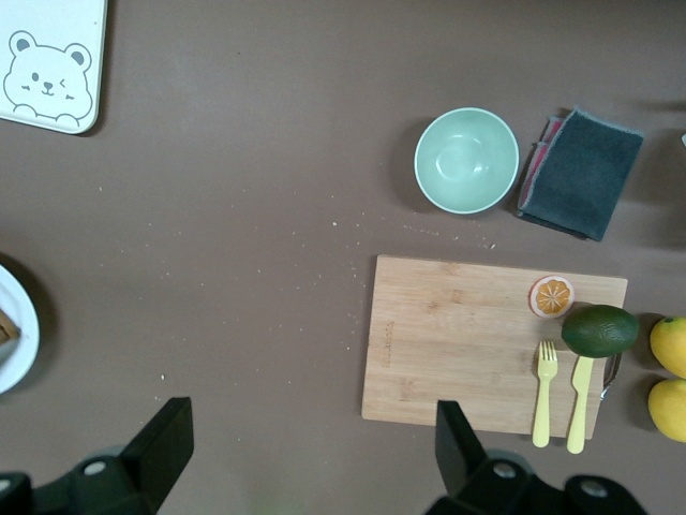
Query: What depth would a depth sensor at the camera report for pixel <207, 321>?
Result: ~58.8 centimeters.
Query: Guess how far pixel <10, 239> is from the lens.
Result: ~58.0 centimeters.
Query: What depth does the camera see pixel <617, 372> at?
Result: ~57.2 centimeters.
